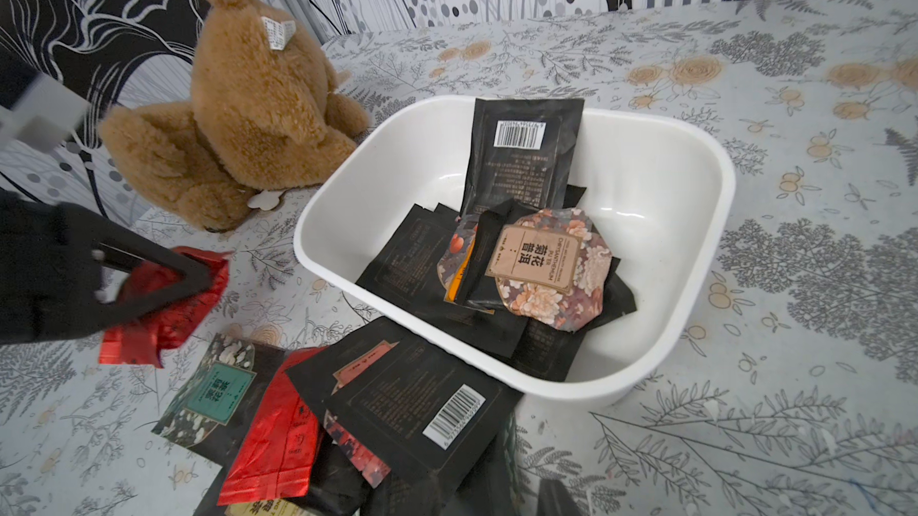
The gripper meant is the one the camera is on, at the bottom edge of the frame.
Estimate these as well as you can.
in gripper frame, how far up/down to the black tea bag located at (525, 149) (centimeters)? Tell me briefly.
Go 7.0 centimeters up.
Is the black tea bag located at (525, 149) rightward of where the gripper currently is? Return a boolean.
True
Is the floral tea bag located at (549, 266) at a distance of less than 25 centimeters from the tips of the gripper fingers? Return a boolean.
True
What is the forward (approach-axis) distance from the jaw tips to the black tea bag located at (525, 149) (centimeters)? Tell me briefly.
About 18.5 centimeters along the axis.
